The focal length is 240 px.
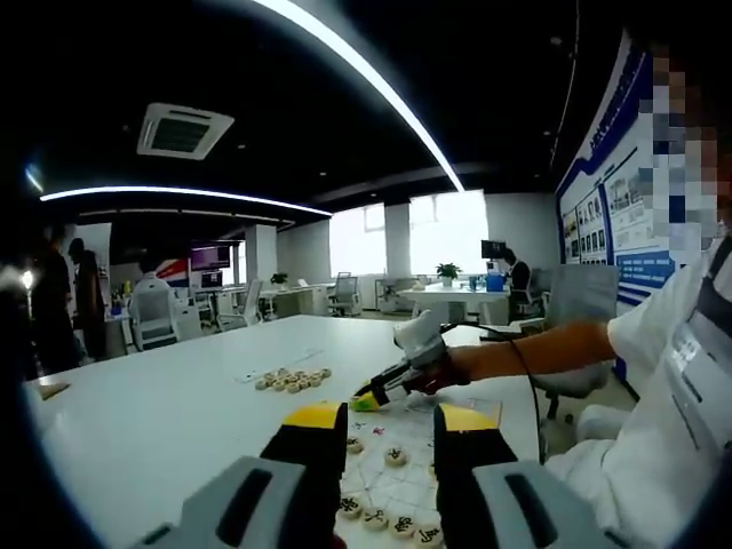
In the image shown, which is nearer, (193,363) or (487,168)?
(193,363)

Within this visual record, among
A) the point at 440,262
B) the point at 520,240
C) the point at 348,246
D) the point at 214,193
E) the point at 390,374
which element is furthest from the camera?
the point at 348,246

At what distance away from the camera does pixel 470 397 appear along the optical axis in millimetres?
397

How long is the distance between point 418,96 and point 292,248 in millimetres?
5599

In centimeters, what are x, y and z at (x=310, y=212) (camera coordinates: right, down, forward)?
(-190.3, -219.6, 580.4)

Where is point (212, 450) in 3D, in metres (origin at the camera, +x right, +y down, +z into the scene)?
(-0.246, 0.218, 0.230)

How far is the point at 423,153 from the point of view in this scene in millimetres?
3477

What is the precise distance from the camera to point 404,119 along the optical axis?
200.9 centimetres

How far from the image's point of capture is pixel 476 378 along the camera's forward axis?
1.207ft

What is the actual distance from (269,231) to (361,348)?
6548mm

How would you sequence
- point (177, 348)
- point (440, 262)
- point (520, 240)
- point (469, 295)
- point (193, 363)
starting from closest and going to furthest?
point (193, 363) → point (177, 348) → point (469, 295) → point (520, 240) → point (440, 262)

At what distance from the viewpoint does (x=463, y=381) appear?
373 millimetres

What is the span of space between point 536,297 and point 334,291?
11.828 ft

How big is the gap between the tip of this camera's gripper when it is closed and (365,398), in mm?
270

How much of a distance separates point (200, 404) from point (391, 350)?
1.719 feet

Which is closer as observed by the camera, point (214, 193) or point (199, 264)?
point (199, 264)

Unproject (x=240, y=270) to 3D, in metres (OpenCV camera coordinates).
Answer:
(-4.096, -0.768, 6.051)

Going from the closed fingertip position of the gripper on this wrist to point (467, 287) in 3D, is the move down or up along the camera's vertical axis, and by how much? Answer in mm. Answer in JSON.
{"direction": "up", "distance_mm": 161}

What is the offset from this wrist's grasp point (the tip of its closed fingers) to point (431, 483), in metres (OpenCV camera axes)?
(0.055, 0.156, 0.084)

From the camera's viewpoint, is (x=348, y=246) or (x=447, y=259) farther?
(x=348, y=246)

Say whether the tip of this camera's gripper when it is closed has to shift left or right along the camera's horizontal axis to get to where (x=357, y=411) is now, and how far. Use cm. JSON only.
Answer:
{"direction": "left", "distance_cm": 4.3}

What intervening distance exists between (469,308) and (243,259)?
6015mm

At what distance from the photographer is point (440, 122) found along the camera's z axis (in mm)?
2470

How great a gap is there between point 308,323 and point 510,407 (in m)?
0.99

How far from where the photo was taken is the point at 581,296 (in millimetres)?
1045

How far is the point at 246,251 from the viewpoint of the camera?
5.98 m

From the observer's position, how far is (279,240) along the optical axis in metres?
6.70
